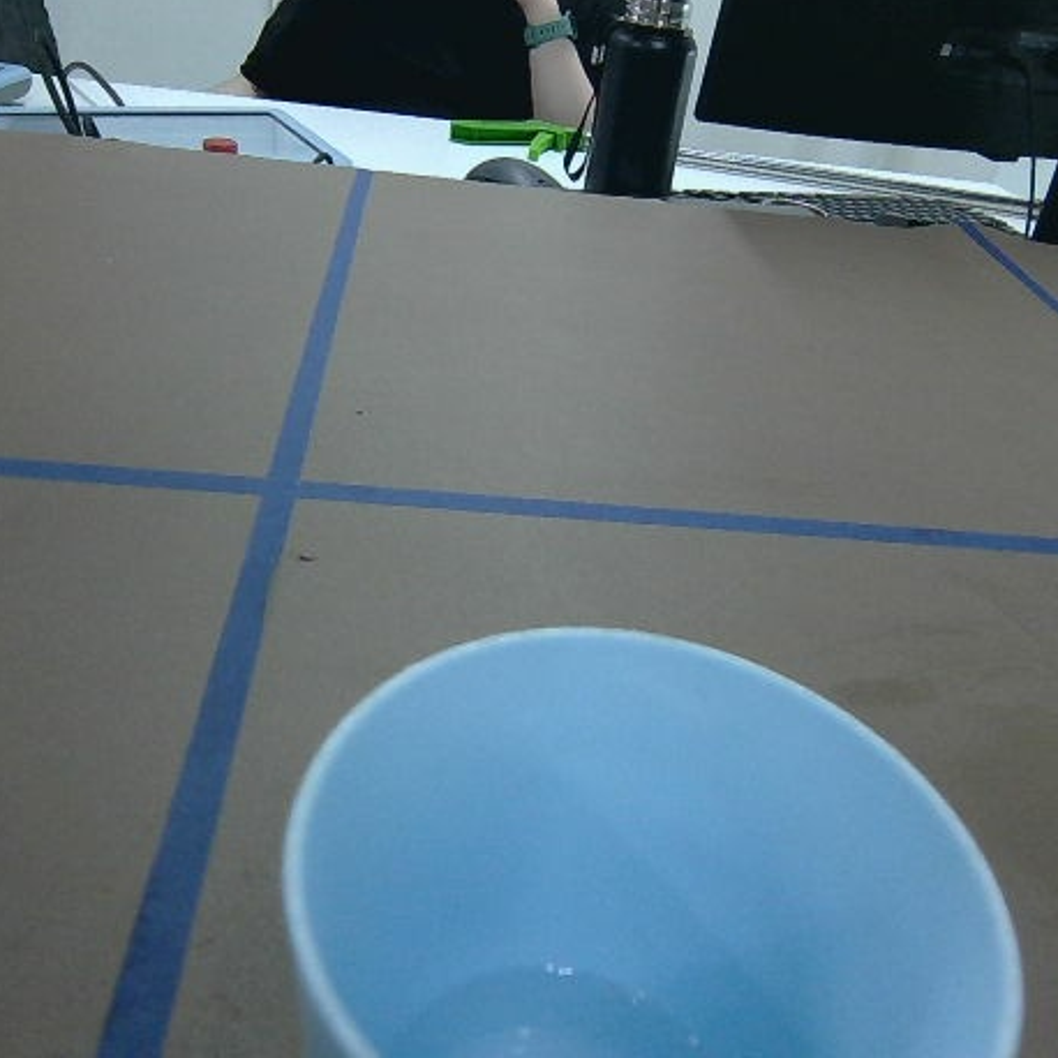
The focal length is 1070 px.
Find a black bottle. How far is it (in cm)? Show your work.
Pixel: (650, 47)
Edges: (603, 77), (687, 90)
Size in pixels = sqrt((687 - 603)**2 + (90 - 77)**2) = 85 px
True size ~ 6.4 cm
Depth = focal length * true size / size in pixels = 1070 * 6.4 / 85 = 80.6 cm
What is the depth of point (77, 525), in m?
0.305
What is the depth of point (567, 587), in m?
0.306
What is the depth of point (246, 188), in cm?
60.9
